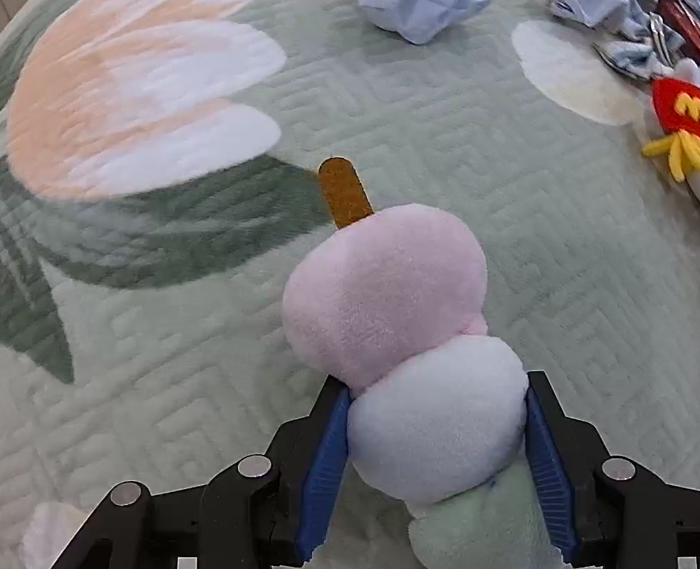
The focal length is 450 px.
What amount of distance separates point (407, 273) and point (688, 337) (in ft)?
0.457

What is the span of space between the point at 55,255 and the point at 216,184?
2.77 inches

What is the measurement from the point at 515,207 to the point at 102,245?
15.6cm

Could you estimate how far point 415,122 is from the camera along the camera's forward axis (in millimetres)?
169

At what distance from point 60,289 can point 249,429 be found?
87 mm

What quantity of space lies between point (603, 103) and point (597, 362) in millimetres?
130

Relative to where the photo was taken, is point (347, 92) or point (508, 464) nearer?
point (508, 464)

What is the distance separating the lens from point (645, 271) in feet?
0.518

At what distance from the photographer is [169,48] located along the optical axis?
174 millimetres

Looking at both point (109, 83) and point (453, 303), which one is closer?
point (453, 303)

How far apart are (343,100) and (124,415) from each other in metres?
0.142

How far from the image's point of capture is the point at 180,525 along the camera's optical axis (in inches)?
2.84

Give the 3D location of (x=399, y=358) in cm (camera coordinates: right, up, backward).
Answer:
(1.1, -1.8, -10.5)

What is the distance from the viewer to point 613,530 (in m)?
0.059

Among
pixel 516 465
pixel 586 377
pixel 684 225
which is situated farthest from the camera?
pixel 684 225

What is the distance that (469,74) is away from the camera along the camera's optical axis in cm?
17.9

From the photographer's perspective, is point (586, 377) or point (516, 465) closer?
point (516, 465)

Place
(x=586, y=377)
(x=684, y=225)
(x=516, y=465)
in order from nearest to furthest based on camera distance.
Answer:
(x=516, y=465)
(x=586, y=377)
(x=684, y=225)

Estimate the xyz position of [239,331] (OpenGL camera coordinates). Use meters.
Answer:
(-0.036, -0.015, -0.142)

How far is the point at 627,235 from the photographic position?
0.532 feet

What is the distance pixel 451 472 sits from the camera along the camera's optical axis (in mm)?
99

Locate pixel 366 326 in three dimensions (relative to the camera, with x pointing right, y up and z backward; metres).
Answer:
(0.004, -0.010, -0.105)

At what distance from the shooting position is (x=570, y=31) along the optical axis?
7.78 inches
